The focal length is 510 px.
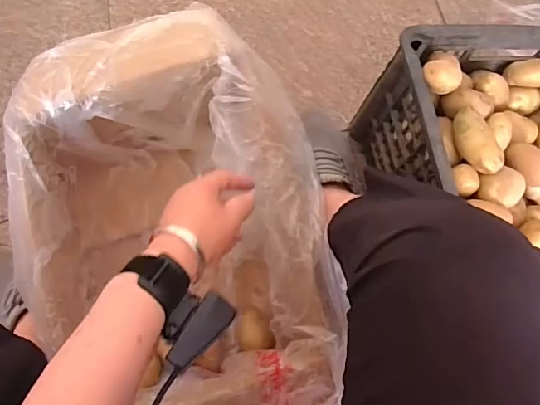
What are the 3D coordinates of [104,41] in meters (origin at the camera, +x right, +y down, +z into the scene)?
(-0.226, -0.220, 0.636)

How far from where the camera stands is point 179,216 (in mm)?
425

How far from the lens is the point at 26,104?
553mm

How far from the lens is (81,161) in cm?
65.3

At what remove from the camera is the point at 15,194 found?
54.3 cm

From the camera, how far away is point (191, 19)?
1.861 ft

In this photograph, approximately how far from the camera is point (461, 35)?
1.805 ft

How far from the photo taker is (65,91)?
1.854ft

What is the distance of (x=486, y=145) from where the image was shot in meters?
0.52

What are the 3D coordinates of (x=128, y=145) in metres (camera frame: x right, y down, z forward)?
(-0.206, -0.087, 0.718)

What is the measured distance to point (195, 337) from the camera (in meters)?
0.39

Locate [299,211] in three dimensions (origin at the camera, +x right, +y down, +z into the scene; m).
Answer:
(0.033, 0.010, 0.566)
